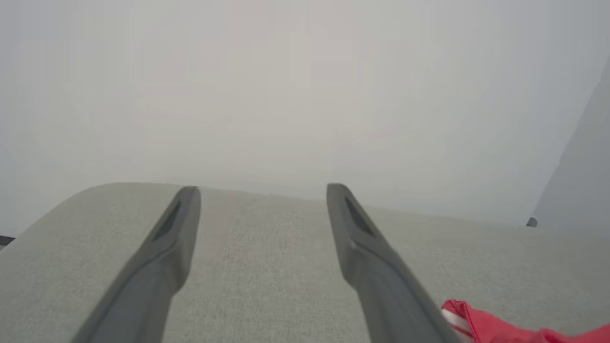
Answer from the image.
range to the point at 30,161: 65 cm
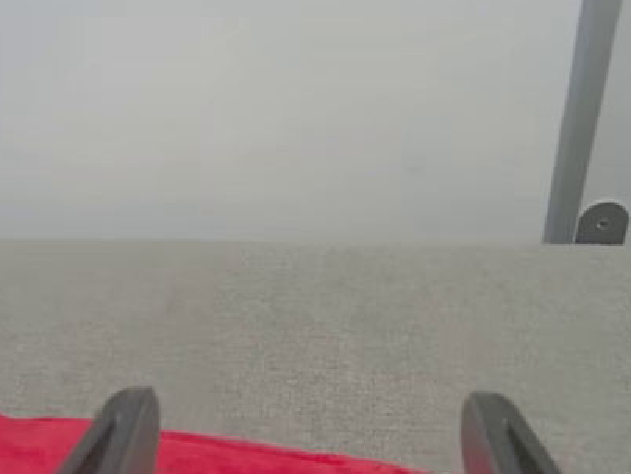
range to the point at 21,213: 69 cm
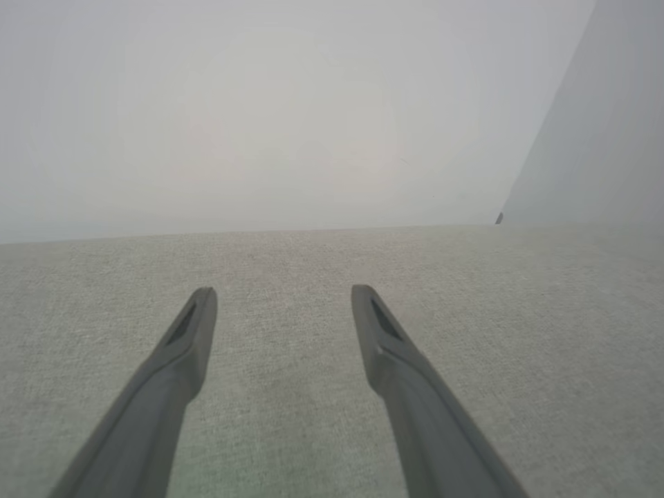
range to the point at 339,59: 45 cm
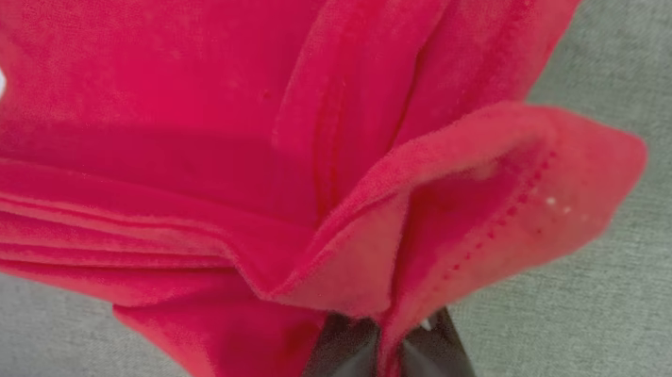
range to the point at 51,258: 15 cm
